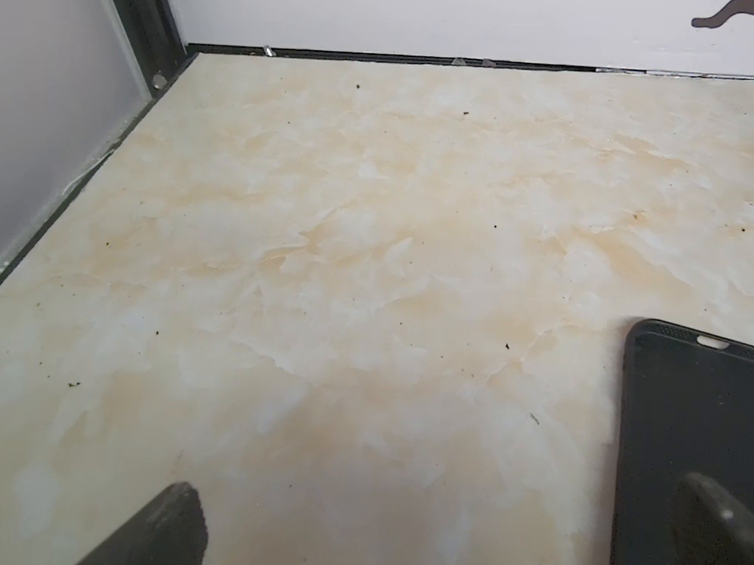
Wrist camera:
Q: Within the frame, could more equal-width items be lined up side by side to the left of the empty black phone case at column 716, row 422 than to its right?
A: yes
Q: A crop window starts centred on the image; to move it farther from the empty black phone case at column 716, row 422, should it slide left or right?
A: left
